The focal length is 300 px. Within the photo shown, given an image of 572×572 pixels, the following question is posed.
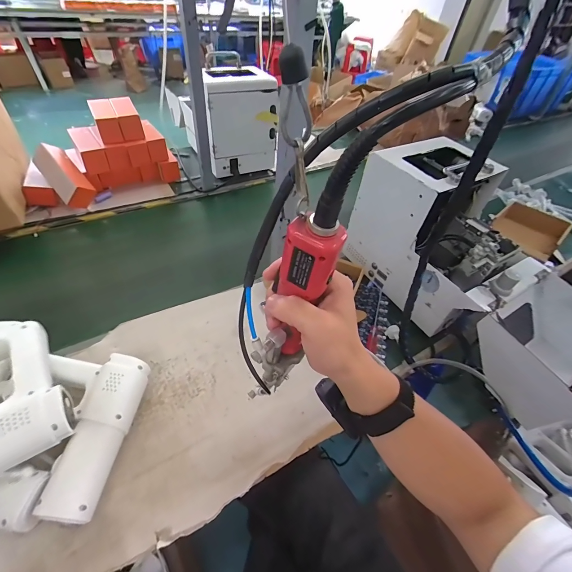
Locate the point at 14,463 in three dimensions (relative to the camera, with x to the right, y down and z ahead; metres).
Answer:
(-0.312, 0.203, 0.347)

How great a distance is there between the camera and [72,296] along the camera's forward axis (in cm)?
73.5

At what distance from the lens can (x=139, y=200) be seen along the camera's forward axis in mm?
883

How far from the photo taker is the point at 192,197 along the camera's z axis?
91.9cm

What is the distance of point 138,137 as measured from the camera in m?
0.863

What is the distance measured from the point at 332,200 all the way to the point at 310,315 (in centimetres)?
8.9

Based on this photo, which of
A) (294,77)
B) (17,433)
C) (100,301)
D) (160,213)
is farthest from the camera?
(160,213)

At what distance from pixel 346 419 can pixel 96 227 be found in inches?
31.85

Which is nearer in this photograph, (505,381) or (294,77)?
(294,77)

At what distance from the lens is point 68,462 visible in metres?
0.389

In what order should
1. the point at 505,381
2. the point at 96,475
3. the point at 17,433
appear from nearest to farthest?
the point at 17,433 < the point at 96,475 < the point at 505,381

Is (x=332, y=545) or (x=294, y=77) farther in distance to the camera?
(x=332, y=545)

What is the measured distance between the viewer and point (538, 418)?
50.0cm

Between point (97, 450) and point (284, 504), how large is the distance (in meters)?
0.345

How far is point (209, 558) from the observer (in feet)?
2.830

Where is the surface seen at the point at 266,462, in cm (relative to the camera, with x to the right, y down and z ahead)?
(-3.0, 26.9, 46.0)

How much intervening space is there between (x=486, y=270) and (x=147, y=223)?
0.829 metres

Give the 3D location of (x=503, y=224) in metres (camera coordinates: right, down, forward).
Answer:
(0.758, -0.215, 1.052)

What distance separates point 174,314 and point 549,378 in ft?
2.099

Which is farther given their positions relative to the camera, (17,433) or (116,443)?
(116,443)

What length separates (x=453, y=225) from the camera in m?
0.592

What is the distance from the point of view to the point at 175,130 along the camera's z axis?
118.7cm

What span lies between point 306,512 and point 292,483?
47mm
